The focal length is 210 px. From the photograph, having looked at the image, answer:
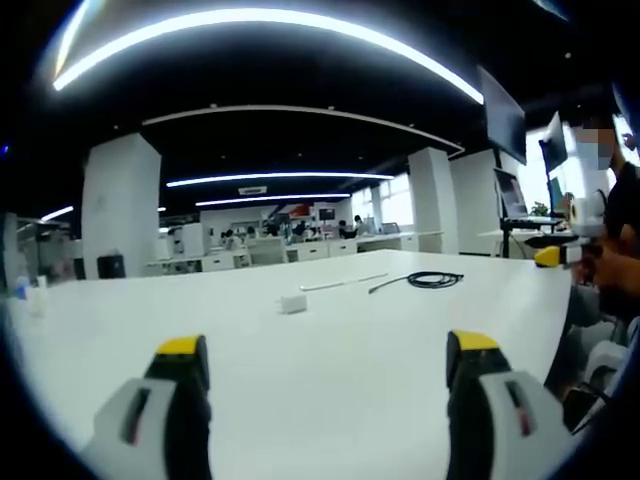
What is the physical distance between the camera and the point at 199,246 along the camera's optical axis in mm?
2197

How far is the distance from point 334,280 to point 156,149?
406.5 centimetres

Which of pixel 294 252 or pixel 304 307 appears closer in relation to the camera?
pixel 304 307

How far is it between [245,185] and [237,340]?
18.217ft

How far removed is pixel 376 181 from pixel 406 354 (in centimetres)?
633.0

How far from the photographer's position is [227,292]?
614 mm

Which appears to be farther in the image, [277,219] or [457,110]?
[277,219]

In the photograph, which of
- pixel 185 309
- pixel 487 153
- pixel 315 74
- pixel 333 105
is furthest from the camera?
pixel 487 153

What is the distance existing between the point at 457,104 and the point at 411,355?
393.4 cm

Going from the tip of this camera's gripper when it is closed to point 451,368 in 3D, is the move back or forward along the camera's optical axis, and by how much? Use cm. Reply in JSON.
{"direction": "back", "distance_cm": 5.2}

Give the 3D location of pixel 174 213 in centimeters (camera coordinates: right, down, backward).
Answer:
(-420.4, -72.4, -479.3)

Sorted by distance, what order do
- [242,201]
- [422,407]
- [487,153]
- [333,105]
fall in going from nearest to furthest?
[422,407]
[333,105]
[487,153]
[242,201]

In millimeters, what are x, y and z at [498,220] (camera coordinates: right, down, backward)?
(4119, -445, -3703)

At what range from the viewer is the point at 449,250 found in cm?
401.1

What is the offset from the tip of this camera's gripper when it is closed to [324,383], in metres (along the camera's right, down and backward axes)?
(0.003, 0.105, -0.064)

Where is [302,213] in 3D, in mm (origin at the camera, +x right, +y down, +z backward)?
(-615, -726, -5886)

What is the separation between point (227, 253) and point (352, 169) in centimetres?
428.9

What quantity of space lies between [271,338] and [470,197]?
582.1 centimetres

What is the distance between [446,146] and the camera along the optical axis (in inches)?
159.37

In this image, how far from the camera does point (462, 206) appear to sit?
472.6 cm

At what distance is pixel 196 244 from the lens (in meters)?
2.185

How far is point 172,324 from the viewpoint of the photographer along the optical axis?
33.1 centimetres

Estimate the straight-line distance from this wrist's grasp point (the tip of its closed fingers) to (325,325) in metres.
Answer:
0.247

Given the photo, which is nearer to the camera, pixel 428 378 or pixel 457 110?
pixel 428 378

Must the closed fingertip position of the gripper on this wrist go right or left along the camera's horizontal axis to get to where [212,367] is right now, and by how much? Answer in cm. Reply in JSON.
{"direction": "left", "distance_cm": 14.3}

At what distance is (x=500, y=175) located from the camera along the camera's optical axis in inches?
26.58

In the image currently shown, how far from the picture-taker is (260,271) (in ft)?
3.200
